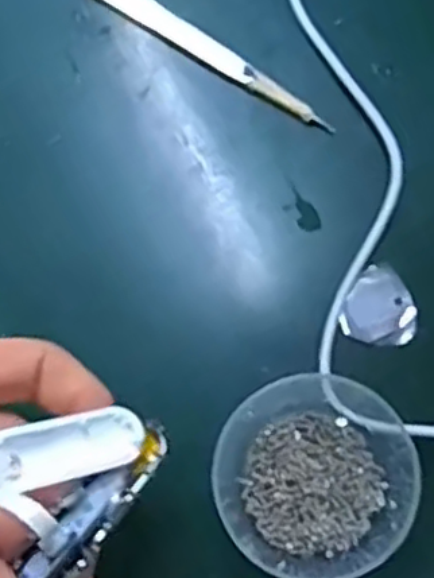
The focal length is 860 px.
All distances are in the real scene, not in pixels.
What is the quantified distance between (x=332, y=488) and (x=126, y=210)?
0.14 m

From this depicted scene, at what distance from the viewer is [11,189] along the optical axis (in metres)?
0.35

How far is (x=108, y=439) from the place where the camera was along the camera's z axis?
253 millimetres

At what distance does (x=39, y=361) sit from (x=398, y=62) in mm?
189

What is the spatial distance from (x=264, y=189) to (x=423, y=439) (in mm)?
115

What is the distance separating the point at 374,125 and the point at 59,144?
12.8cm

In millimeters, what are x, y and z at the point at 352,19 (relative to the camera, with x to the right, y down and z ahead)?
(56, -112, 355)

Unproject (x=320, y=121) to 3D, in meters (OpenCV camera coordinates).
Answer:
(0.042, -0.068, 0.347)

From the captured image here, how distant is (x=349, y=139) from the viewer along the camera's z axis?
34.4 cm

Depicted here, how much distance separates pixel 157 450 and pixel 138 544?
68 mm

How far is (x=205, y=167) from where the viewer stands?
0.35 m

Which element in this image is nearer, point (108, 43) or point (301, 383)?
point (301, 383)

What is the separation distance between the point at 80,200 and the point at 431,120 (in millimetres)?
145

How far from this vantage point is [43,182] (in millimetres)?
350

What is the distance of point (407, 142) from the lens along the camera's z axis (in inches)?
13.51

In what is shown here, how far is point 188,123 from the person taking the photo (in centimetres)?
34.9

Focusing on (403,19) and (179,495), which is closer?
(179,495)

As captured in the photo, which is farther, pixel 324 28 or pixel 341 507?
pixel 324 28

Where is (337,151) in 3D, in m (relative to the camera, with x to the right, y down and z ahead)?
(0.049, -0.055, 0.343)

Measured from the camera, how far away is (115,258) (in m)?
0.34

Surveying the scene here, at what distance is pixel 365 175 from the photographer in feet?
1.11
